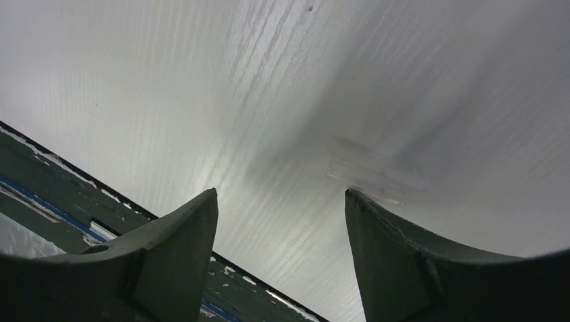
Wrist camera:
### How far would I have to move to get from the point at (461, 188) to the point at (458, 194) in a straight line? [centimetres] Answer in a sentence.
The vector from the point at (461, 188) to the point at (458, 194) has a length of 0.4cm.

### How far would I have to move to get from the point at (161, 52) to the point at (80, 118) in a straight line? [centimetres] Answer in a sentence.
The vector from the point at (161, 52) to the point at (80, 118) has a length of 8.8cm.

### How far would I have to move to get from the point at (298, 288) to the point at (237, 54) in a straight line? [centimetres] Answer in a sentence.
The vector from the point at (298, 288) to the point at (237, 54) has a length of 15.8cm.

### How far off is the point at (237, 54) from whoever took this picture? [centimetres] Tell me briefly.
The point at (237, 54) sits 13.3cm from the camera.

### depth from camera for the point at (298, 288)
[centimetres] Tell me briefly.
Measured from the camera, the point at (298, 288) is 20.3cm away.

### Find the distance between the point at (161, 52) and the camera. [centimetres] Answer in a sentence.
In this image, the depth of the point at (161, 52) is roughly 14.6cm.

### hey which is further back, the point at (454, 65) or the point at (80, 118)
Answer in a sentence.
Between the point at (454, 65) and the point at (80, 118), the object deeper in the scene is the point at (80, 118).

